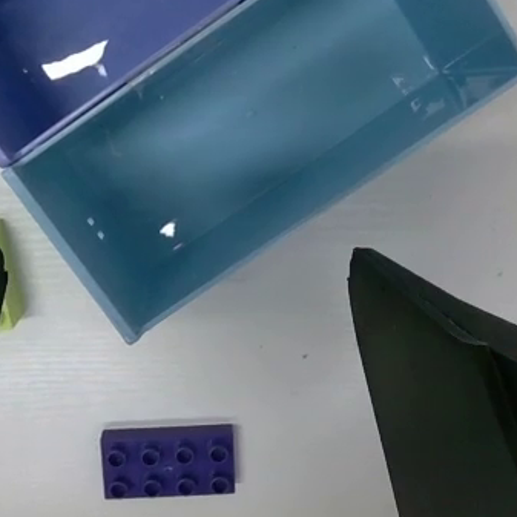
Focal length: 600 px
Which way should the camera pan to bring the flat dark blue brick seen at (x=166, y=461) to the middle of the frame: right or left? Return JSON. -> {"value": "left"}
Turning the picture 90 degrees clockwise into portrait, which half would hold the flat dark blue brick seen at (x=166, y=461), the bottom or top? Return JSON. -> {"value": "top"}
